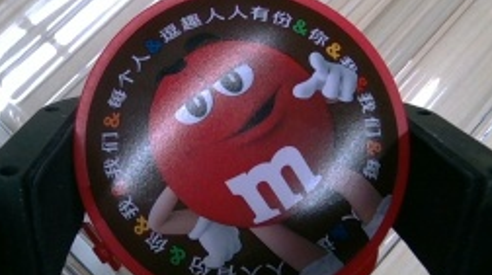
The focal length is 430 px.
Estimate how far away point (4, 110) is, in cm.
17.5
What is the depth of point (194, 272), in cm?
8.0
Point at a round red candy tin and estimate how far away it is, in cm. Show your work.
Position in the image: (243, 141)
Edges: (75, 148), (407, 148)
Apparent size = 407 − 75 = 332 px
Actual size ≈ 6.6 cm
Depth = focal length × actual size / apparent size = 430 × 6.6 / 332 = 8.5 cm
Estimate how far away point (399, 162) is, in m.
0.09
